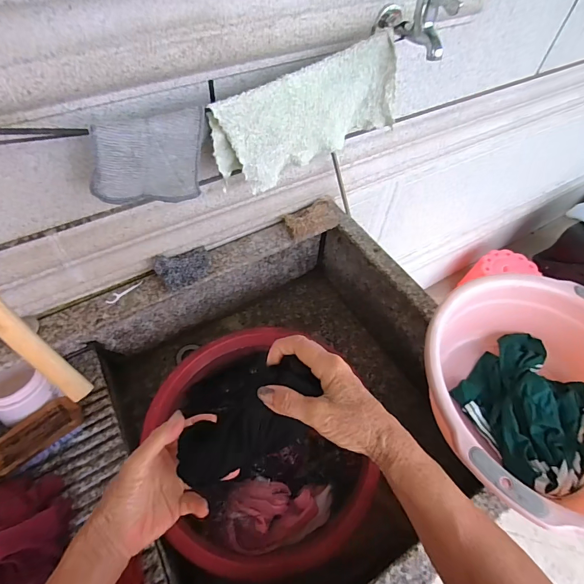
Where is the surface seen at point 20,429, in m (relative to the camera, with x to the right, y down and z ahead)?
(-0.408, 0.207, 0.564)

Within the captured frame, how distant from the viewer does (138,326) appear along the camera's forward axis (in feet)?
2.418

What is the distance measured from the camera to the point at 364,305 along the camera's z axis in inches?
32.44

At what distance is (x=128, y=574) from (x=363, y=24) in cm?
74.5

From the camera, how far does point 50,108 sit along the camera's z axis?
40.8 centimetres

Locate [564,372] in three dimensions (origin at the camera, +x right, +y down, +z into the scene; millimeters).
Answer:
(417, 123, 572)

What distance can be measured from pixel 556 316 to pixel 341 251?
40.5cm

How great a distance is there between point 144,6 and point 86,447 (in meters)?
0.592

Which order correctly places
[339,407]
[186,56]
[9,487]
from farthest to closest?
[9,487], [186,56], [339,407]

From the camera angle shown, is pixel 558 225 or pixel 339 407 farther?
pixel 558 225

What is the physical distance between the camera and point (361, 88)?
546mm

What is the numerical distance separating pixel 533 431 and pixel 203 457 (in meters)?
0.479

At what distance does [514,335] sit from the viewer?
59.1 cm

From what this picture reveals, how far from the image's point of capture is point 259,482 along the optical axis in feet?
1.951

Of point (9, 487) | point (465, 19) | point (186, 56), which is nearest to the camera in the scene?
point (186, 56)

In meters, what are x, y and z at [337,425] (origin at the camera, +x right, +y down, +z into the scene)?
(0.037, 0.107, 0.301)

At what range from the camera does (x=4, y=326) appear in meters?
0.342

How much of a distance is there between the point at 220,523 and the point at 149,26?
2.147ft

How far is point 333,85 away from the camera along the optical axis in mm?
514

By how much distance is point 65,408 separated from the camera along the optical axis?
58.7 cm

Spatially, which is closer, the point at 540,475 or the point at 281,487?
the point at 540,475

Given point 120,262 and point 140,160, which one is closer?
point 140,160

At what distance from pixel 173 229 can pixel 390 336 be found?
1.564ft
